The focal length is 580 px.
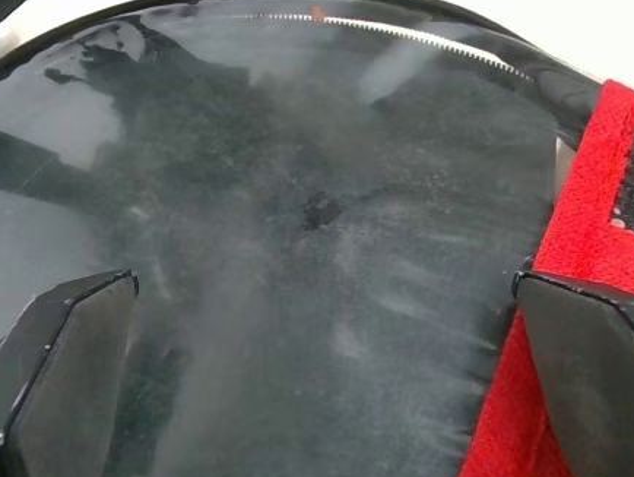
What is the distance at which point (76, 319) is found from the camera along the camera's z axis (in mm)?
74

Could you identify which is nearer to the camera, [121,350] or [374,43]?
[121,350]

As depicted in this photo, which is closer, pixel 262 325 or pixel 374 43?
pixel 262 325

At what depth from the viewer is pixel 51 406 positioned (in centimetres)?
6.5

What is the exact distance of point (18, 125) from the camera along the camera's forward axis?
14.7 cm

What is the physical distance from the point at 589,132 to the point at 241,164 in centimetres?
8.0

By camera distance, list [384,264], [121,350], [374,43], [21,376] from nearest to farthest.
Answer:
[21,376]
[121,350]
[384,264]
[374,43]

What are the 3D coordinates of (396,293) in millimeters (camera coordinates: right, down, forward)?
(16, 11, 118)

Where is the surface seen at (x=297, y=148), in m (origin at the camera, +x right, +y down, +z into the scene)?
(-0.005, -0.023, 0.147)

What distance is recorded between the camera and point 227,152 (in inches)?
5.75

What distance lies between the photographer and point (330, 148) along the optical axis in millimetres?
147

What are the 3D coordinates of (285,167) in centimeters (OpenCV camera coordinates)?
(-0.8, -1.7, 14.3)

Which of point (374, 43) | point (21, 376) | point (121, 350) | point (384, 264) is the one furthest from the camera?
point (374, 43)

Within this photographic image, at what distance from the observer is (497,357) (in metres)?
0.108

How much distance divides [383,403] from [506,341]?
26 mm

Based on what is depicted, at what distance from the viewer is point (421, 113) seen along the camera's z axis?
152mm

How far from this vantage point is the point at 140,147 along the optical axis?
0.481 ft

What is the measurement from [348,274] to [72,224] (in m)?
0.065

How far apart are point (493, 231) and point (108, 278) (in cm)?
8.0

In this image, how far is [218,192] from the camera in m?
0.138

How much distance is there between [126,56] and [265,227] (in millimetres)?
76

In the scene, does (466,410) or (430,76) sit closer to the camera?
(466,410)
